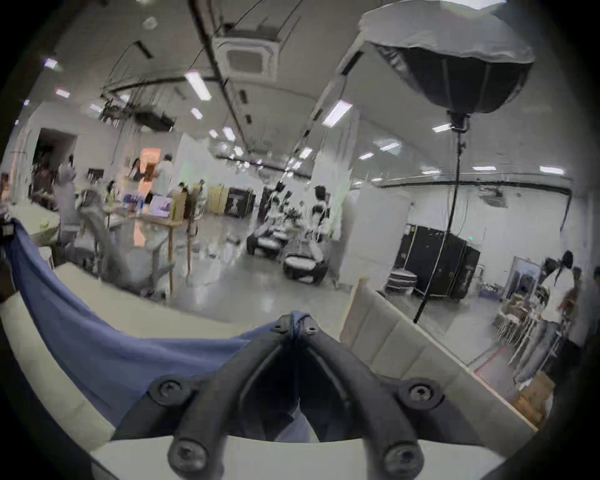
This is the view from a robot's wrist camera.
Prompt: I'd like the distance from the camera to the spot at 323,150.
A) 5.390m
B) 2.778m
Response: A) 5.390m

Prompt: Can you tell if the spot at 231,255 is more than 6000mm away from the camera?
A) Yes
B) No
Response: B) No

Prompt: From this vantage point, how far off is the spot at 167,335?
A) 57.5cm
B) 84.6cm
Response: A) 57.5cm

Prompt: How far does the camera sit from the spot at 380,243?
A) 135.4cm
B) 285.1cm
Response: B) 285.1cm

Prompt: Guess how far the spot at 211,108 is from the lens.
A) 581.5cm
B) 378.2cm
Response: A) 581.5cm

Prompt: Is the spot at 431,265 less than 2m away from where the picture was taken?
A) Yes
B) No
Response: B) No

